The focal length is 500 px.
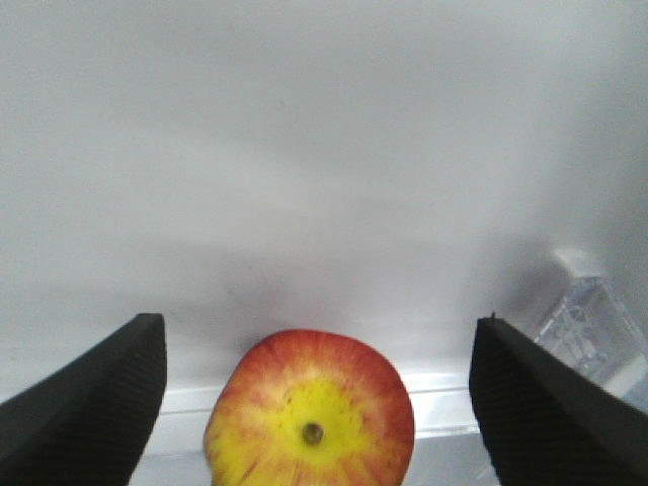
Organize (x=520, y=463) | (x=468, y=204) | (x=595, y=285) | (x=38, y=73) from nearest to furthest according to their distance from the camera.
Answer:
(x=520, y=463)
(x=38, y=73)
(x=468, y=204)
(x=595, y=285)

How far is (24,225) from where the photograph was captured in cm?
17.6

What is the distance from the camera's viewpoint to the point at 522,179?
0.622 feet

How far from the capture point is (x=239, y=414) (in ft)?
0.551

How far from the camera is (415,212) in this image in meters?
0.191

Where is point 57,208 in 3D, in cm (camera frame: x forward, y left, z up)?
(17.6, 9.4, 0.7)

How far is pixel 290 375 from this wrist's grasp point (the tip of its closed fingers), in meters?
0.064

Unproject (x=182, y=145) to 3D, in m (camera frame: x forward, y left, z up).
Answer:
(0.176, 0.050, 0.030)

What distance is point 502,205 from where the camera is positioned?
0.195m

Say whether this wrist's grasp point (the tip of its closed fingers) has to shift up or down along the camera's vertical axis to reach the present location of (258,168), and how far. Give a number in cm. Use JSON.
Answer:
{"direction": "up", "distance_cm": 5.2}

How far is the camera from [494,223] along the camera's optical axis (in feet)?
0.655

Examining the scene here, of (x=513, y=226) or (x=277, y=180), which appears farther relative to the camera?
(x=513, y=226)

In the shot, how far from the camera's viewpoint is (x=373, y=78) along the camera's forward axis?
16.7 cm

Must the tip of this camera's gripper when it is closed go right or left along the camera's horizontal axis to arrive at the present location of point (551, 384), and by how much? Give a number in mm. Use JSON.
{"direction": "right", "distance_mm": 39}

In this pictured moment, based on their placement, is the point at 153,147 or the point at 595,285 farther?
the point at 595,285

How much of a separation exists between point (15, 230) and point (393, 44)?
0.471ft

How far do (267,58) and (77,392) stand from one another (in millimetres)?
118

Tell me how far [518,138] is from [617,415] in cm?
12.1

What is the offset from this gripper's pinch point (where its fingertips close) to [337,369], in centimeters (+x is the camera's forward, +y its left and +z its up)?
(6.1, -0.5, -2.1)

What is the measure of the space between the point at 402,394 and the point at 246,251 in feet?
0.257

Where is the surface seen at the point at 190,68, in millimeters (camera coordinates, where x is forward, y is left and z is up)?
(162, 43, 52)

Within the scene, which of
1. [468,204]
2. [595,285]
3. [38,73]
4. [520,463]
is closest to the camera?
[520,463]

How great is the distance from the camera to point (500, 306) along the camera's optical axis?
0.231m

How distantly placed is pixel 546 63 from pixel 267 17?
0.092 meters

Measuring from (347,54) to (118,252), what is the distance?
108 millimetres

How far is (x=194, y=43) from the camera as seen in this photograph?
0.158 m
